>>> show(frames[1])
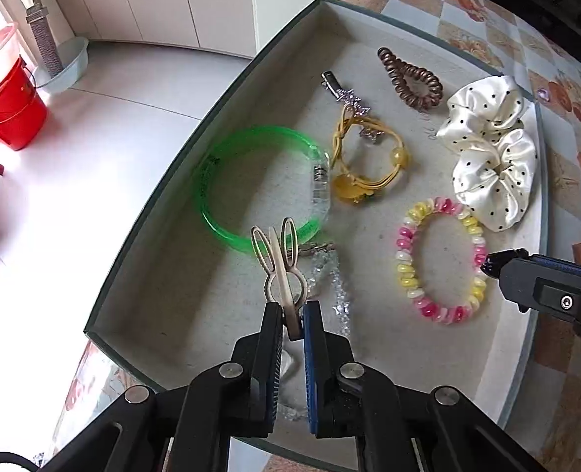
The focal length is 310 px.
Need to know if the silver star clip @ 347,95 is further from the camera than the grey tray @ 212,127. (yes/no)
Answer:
Yes
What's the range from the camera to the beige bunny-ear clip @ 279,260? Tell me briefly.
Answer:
13.2 centimetres.
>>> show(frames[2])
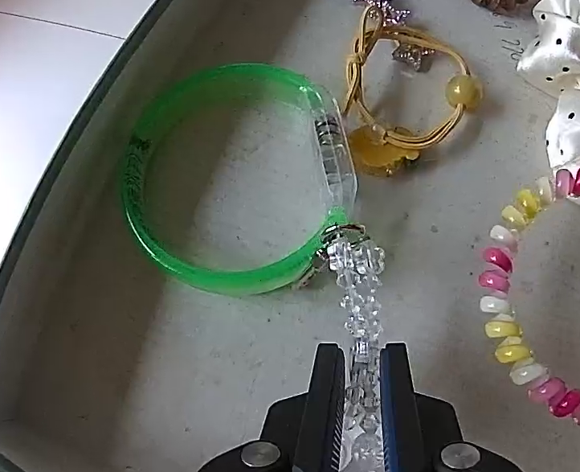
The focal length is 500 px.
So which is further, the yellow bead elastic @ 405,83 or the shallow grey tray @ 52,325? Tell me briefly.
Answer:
the yellow bead elastic
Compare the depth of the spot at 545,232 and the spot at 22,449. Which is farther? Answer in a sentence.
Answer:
The spot at 545,232 is further away.
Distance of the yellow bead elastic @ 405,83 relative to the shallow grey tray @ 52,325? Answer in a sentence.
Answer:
They're about 15.0 centimetres apart.
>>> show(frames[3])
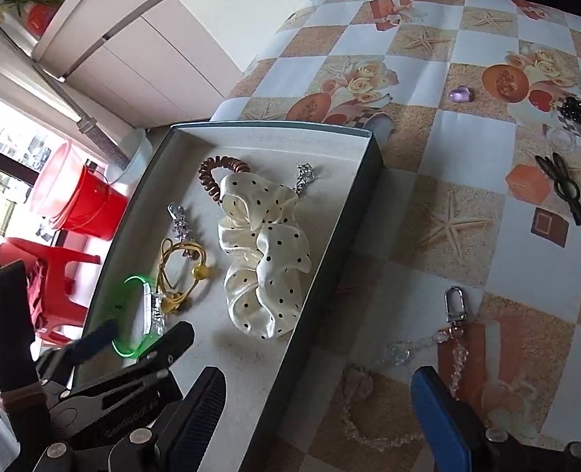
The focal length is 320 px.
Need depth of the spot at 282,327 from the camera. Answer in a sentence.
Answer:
It's about 18.4 centimetres away.
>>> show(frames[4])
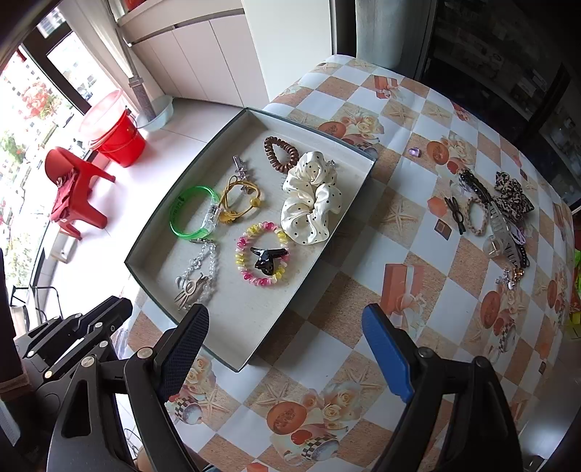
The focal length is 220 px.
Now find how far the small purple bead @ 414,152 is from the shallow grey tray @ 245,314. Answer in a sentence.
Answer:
It's about 32.9 centimetres.
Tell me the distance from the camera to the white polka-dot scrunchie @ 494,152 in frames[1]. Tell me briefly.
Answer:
About 16.3 centimetres.
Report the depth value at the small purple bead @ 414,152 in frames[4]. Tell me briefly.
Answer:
Approximately 27.4 centimetres.
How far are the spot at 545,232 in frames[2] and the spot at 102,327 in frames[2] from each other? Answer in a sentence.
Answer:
My estimate is 15.4 centimetres.
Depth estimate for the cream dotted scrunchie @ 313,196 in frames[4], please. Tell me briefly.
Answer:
Around 25.4 centimetres.
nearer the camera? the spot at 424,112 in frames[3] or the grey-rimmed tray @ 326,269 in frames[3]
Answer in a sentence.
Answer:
It looks like the grey-rimmed tray @ 326,269 in frames[3] is nearer.
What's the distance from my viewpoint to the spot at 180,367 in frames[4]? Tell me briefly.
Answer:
Close to 7.9 centimetres.
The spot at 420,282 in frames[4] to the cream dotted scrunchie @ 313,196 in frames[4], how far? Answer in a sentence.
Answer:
They're about 16.6 centimetres apart.
